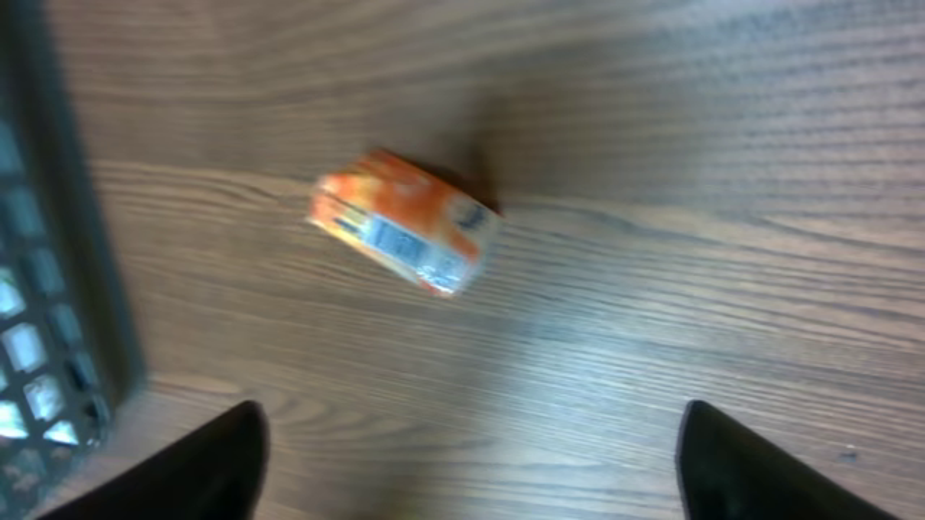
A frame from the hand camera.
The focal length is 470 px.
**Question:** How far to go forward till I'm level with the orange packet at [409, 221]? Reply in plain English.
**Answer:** Along the tool axis, the orange packet at [409, 221] sits beyond the tool tip by 0.116 m.

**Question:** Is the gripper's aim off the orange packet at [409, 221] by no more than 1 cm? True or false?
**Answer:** False

